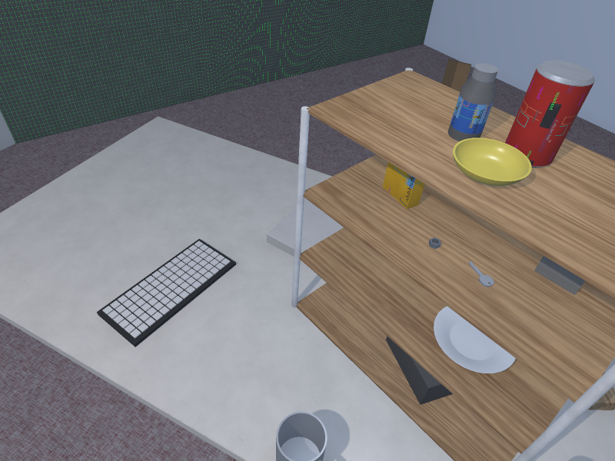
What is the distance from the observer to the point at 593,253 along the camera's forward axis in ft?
1.551

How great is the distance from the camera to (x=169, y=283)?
1020 millimetres

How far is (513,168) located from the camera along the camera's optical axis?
1.865 ft

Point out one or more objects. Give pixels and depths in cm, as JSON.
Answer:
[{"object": "plate", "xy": [469, 344], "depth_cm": 76.1}, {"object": "key", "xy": [483, 277], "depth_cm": 65.6}, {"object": "bowl", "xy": [491, 161], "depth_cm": 58.6}, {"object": "can", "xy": [549, 110], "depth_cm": 53.1}]

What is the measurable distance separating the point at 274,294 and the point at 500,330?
559 millimetres

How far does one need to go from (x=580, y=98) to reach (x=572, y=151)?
4.99 inches

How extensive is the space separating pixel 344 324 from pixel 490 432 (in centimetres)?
35.0

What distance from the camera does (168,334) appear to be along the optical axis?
3.088 feet

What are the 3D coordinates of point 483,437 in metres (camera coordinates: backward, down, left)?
(-0.813, 0.385, -0.328)

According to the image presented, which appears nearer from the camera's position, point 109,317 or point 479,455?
point 479,455

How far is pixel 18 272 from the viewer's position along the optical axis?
3.418 ft

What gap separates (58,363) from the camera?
1690 mm

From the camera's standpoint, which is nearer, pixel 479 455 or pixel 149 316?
pixel 479 455

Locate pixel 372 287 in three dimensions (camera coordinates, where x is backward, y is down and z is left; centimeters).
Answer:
(-84.7, 11.1, -12.6)

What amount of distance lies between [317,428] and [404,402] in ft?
0.674

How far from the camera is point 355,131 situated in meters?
0.631

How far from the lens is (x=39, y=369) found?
5.472ft

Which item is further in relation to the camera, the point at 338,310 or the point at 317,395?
the point at 338,310
